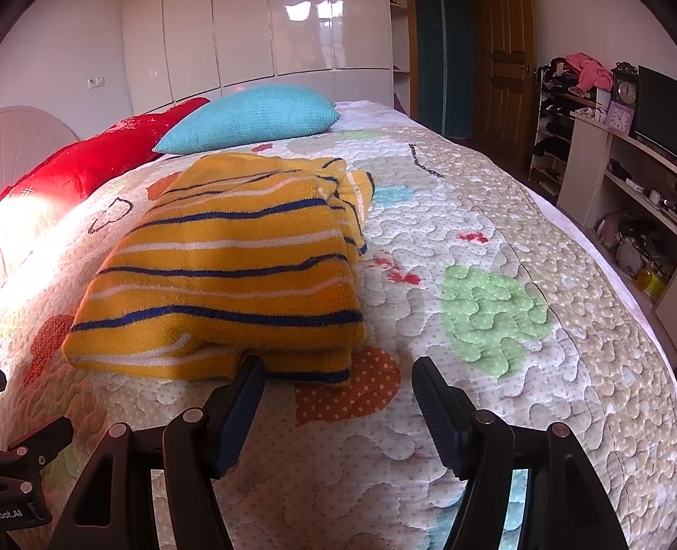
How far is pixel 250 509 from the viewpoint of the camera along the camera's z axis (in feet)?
0.267

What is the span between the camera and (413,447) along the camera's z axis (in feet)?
0.333

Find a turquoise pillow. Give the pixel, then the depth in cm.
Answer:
[252, 118], 51.1 cm

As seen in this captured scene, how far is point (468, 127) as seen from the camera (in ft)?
8.939

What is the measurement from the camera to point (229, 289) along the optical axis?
0.139 m

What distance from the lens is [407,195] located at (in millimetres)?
278

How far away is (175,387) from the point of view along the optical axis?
0.130 meters

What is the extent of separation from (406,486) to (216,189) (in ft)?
0.764

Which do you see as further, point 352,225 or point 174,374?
point 352,225

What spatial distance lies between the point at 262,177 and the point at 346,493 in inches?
7.91

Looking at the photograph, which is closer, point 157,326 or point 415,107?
point 157,326

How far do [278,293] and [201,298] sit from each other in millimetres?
39

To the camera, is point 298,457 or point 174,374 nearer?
point 298,457

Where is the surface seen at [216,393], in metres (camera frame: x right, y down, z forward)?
(-0.042, 0.040, 0.083)

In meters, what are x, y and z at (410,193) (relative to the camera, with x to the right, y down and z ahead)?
(0.077, -0.088, 0.285)

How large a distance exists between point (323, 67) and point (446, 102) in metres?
1.666

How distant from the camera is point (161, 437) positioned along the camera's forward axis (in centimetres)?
6.1

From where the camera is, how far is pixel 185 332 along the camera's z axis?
11.3 centimetres
